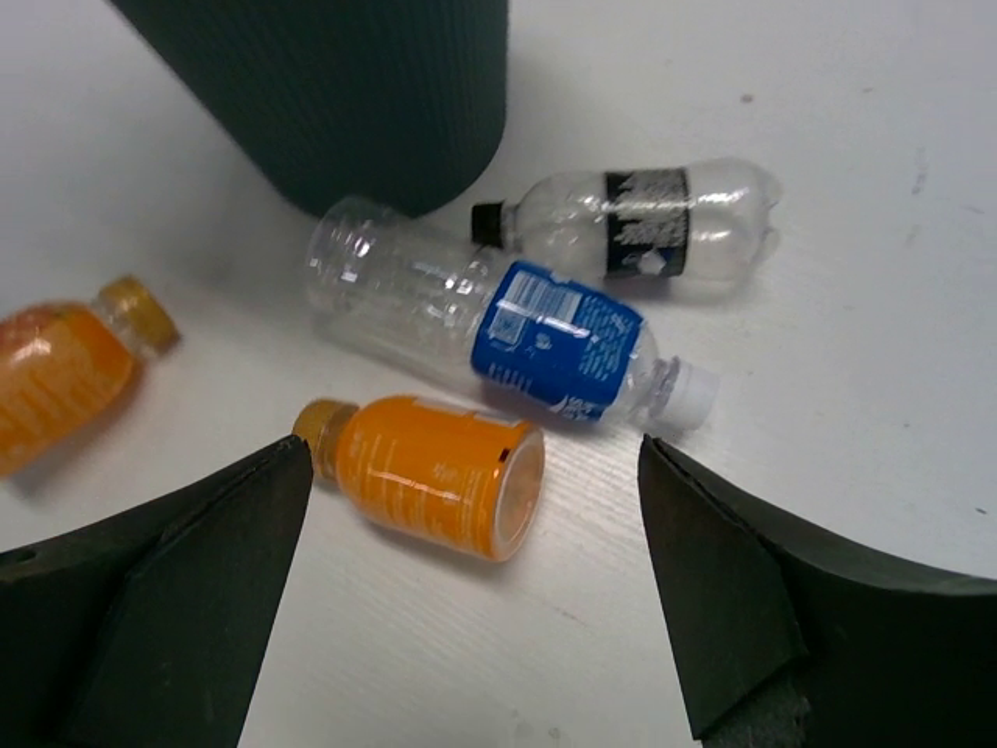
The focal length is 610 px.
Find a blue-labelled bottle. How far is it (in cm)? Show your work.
Location: (447, 310)
Endpoints: (307, 256), (709, 409)
Size in pixels = √((709 − 307)² + (409 − 256)²) = 430 px
True size ≈ 20.9 cm
Distance from the camera = focal length × true size / size in pixels = 610 × 20.9 / 430 = 29.6 cm
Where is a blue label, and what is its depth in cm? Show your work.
Location: (555, 342)
Endpoints: (487, 308), (623, 375)
Size in pixels = √((623 − 487)² + (375 − 308)²) = 152 px
True size ≈ 6.9 cm
Distance from the camera = focal length × true size / size in pixels = 610 × 6.9 / 152 = 27.7 cm
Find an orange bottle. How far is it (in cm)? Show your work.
Location: (444, 474)
Endpoints: (400, 529), (430, 401)
Size in pixels = √((430 − 400)² + (529 − 401)²) = 131 px
True size ≈ 5.8 cm
Distance from the camera = focal length × true size / size in pixels = 610 × 5.8 / 131 = 27.0 cm
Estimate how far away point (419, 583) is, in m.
0.308
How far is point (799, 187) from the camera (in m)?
0.358
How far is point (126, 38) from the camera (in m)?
0.431
